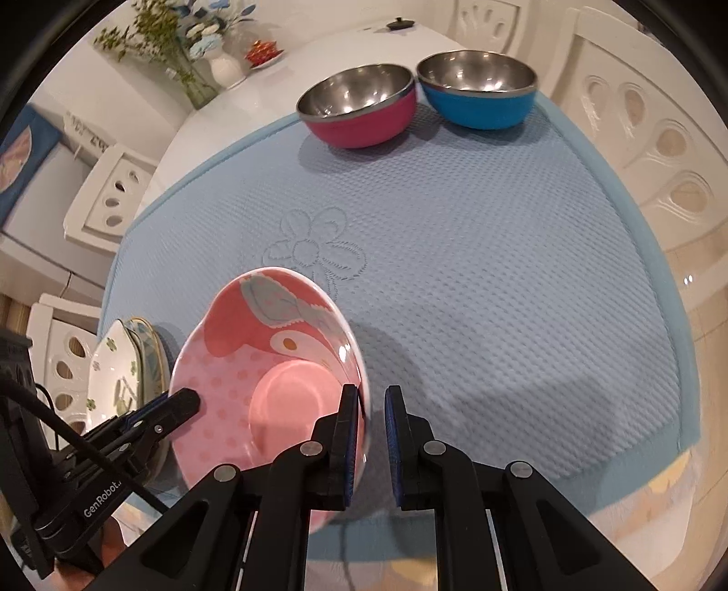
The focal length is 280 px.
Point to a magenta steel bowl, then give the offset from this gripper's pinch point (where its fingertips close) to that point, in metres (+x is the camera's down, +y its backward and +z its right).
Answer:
(358,110), offset (-0.208, -0.049, -0.007)

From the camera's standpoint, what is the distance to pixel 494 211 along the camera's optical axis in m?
0.182

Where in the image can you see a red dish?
[264,49]

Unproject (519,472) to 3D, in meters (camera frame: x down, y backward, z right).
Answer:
(0.041, -0.061, 0.042)

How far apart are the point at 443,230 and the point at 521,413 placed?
135 mm

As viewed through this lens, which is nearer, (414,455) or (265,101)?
(414,455)

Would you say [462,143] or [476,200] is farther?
[462,143]

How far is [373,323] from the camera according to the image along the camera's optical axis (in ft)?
0.615

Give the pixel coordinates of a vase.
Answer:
[225, 67]

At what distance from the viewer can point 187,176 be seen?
1.147 ft

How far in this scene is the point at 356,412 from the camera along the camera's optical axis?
0.100 m

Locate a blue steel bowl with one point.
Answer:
(478,91)

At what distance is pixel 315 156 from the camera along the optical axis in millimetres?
260

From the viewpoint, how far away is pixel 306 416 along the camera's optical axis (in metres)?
0.178

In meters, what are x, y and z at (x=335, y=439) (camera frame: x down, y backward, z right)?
(0.036, -0.082, -0.010)

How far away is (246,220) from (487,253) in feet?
0.763

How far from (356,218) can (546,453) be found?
0.218 m

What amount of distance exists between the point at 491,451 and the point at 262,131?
45.1cm

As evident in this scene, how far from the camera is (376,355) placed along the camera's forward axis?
0.180m

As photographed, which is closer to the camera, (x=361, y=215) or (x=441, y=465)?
(x=441, y=465)

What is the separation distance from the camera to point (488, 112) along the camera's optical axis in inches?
6.76
